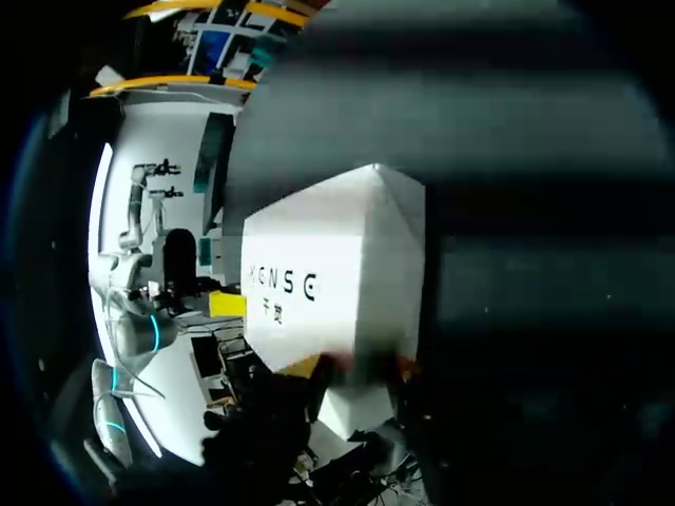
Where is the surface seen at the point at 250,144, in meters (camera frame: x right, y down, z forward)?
(-0.236, -0.290, 0.410)

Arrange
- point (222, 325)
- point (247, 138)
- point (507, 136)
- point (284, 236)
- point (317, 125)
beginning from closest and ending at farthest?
point (507, 136), point (284, 236), point (317, 125), point (247, 138), point (222, 325)

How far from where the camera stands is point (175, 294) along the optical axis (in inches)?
7.99

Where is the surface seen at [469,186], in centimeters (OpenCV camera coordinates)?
(6.0, -4.3, 9.6)

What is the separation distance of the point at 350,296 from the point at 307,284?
0.108ft

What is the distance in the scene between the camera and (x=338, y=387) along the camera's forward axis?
96mm

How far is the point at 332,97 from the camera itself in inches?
6.91

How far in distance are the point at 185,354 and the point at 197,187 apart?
223.5 centimetres

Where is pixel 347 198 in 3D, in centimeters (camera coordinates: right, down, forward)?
(-0.2, -3.2, 9.4)

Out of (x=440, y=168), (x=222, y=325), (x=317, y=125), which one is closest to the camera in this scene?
(x=440, y=168)

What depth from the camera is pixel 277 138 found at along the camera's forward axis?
0.913 ft

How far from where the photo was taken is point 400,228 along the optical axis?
0.312 ft

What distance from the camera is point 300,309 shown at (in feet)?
0.39

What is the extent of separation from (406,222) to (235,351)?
2.64 meters

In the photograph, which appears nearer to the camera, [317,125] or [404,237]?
[404,237]

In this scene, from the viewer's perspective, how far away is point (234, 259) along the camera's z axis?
0.50 m

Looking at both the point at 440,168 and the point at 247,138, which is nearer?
the point at 440,168

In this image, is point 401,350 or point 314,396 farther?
point 401,350

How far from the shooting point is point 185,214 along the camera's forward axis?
222.0 cm

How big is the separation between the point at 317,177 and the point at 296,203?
83 mm

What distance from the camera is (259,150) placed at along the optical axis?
34.5 cm

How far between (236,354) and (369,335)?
8.492 ft
